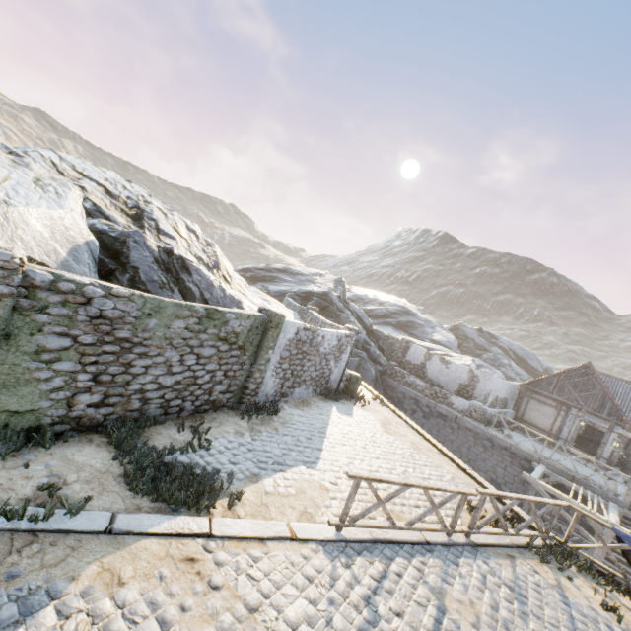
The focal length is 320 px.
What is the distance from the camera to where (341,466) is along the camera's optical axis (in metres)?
8.54

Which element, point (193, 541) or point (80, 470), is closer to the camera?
point (193, 541)

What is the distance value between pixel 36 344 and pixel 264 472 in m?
4.98

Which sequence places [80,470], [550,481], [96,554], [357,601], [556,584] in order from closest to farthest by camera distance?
[96,554] < [357,601] < [80,470] < [556,584] < [550,481]

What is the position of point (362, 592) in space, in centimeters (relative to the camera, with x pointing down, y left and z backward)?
(438, -74, -500)

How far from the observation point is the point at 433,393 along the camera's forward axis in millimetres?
21531

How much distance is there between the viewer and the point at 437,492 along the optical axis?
9039mm

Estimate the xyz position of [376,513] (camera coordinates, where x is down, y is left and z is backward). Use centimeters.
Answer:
(444, -136, -709)

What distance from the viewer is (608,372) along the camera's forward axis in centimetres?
7181

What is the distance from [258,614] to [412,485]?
3.56 metres

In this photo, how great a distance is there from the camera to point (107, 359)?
20.4 feet

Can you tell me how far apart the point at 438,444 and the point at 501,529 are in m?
4.98

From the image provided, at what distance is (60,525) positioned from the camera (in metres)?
4.26

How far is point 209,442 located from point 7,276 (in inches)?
187

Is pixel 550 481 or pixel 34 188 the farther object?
pixel 550 481

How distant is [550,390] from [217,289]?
23198 mm

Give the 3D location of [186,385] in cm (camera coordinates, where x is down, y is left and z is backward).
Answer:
(175, 323, -793)

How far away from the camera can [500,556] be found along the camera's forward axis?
282 inches

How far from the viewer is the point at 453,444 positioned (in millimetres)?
19750

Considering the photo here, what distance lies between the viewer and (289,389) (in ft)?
38.4

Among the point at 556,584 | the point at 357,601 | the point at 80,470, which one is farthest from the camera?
the point at 556,584

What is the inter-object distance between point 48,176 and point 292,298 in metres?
18.4
